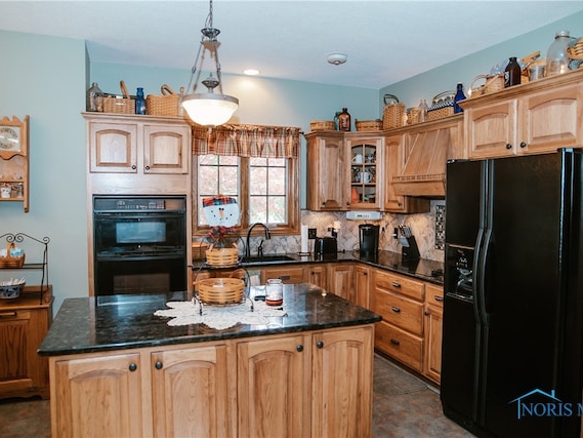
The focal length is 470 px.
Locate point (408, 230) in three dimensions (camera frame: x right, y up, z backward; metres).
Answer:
(1.23, -0.12, -4.92)

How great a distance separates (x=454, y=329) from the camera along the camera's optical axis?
3.19m

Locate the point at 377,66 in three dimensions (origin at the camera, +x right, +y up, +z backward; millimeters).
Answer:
(843, 1494, -4586)

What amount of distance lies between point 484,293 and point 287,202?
284 centimetres

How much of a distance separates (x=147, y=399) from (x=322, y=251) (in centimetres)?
322

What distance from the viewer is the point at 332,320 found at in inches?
95.2

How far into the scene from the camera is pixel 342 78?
5.11m

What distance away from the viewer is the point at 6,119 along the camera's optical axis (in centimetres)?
371

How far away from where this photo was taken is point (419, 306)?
3.87 meters

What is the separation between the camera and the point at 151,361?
7.07 feet

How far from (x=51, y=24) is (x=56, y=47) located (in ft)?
1.13

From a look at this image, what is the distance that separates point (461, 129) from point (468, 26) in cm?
80

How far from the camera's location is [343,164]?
16.9 feet

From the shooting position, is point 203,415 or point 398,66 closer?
point 203,415

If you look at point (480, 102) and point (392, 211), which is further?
point (392, 211)

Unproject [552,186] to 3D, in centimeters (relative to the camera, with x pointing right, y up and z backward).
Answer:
(138, 17, -247)

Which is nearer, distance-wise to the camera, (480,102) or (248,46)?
(480,102)

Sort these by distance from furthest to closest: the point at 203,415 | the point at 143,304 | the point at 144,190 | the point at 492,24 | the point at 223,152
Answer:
1. the point at 223,152
2. the point at 144,190
3. the point at 492,24
4. the point at 143,304
5. the point at 203,415

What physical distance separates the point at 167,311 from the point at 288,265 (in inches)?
85.4

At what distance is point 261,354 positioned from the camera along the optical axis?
231 centimetres

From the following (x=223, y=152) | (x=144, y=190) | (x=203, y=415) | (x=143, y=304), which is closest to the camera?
(x=203, y=415)

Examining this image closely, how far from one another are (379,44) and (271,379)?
113 inches

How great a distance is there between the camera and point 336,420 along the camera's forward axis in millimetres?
2456
